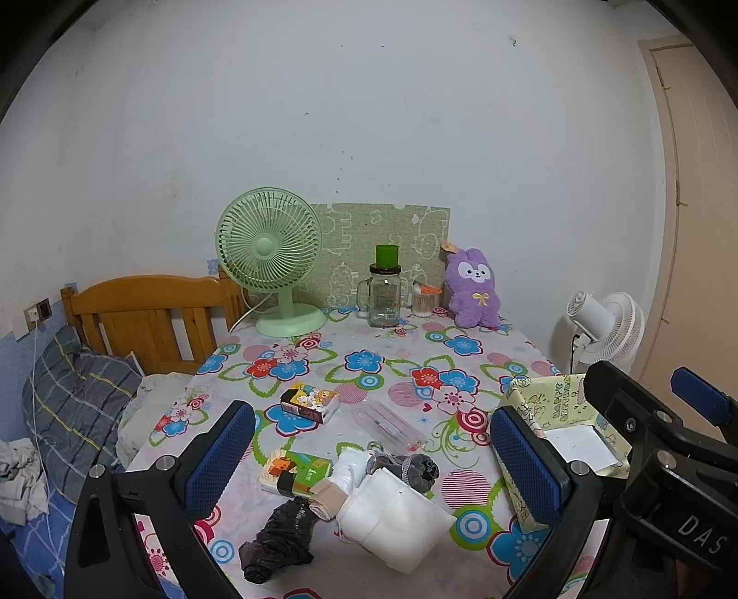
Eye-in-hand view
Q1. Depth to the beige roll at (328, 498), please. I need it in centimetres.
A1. 22.7cm

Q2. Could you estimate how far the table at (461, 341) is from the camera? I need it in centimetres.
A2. 60.1cm

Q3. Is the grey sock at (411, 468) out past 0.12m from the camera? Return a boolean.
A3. True

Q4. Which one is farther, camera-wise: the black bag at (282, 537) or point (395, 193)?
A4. Point (395, 193)

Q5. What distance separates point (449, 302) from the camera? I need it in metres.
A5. 0.710m

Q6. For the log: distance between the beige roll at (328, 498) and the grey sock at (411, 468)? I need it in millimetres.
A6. 83mm

